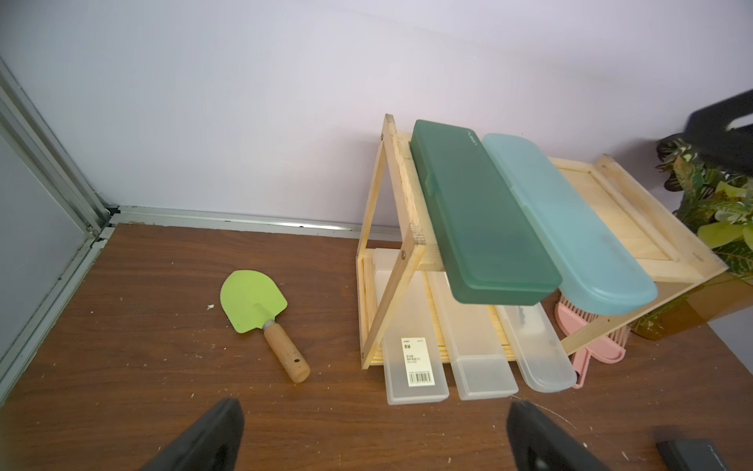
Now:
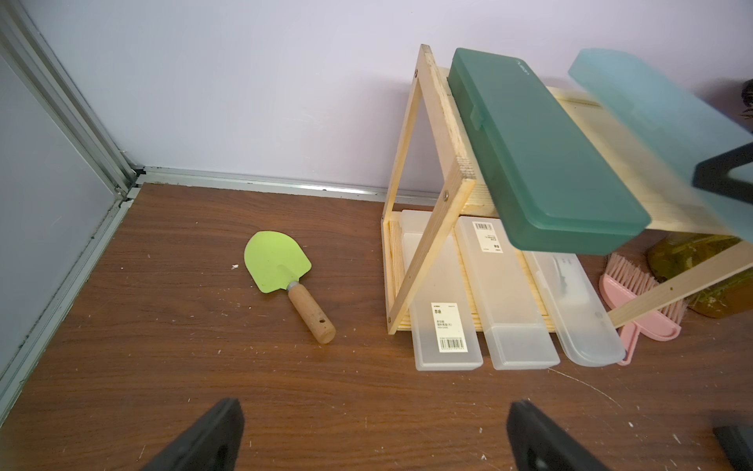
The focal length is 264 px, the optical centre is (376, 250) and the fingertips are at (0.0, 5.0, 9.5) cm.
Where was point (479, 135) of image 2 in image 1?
[431, 200]
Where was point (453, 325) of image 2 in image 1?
[421, 360]
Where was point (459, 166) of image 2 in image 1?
[412, 233]
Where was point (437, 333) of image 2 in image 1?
[406, 367]
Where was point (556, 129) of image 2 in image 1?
[494, 198]
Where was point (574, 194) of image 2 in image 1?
[502, 258]
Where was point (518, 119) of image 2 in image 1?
[463, 190]
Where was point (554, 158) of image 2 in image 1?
[489, 226]
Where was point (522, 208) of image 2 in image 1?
[460, 271]
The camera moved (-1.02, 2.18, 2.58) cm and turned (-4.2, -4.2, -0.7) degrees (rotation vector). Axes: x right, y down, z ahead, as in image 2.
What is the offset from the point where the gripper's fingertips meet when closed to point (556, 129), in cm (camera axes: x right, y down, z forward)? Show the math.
Same point in image 1: (494, 198)
Lens distortion: small, but non-square pixels can throw off triangulation
Estimated depth ≈ 17.8 cm
Right of the camera ≈ 12.1 cm
Down from the camera ≈ -7.7 cm
From the fingertips = (right, down, depth) - fingertips = (12.1, -7.7, 17.8) - (0.0, 5.0, 9.5) = (12.1, -12.7, 8.3) cm
Is that point where the fingertips would close? no
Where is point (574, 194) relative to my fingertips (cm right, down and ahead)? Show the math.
Same point in image 1: (502, 258)
Lens distortion: small, but non-square pixels can throw off triangulation
Estimated depth ≈ 14.2 cm
Right of the camera = (x - centre x) · depth / focal length = (574 - 376) · 14.2 / 264 = 10.7 cm
Down from the camera = (y - centre y) · depth / focal length = (194 - 250) · 14.2 / 264 = -3.0 cm
From the fingertips = (right, down, depth) - fingertips = (10.7, -3.0, 14.2) - (0.0, 5.0, 9.5) = (10.7, -8.0, 4.7) cm
Is that point where the fingertips would close? no
